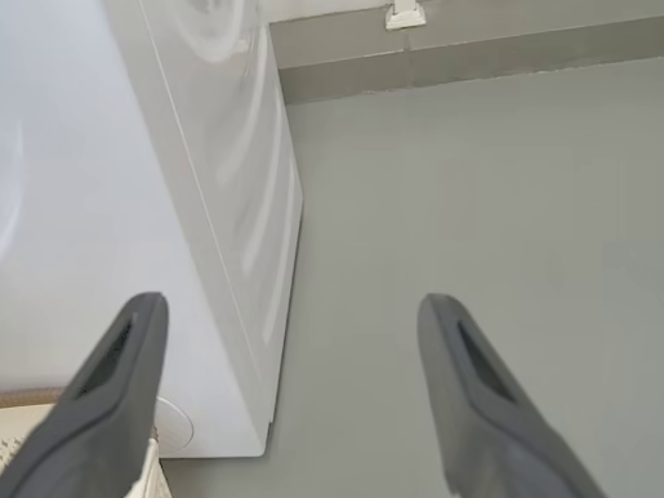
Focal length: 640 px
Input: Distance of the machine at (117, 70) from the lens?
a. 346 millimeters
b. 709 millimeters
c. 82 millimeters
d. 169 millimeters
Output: a
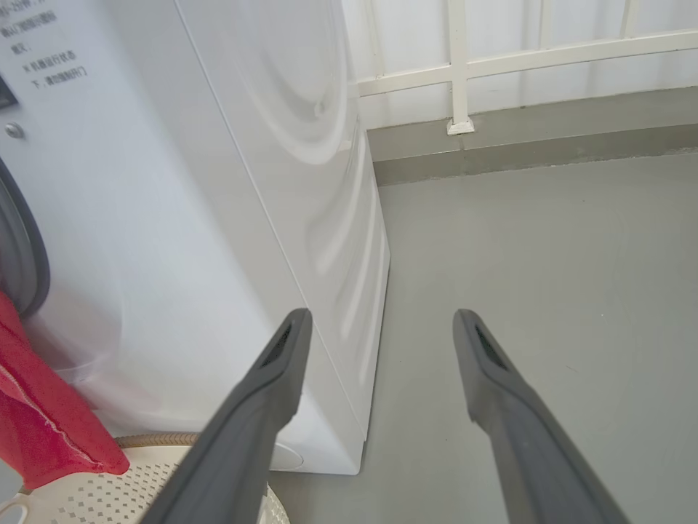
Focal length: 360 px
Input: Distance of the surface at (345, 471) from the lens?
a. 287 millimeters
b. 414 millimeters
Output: b
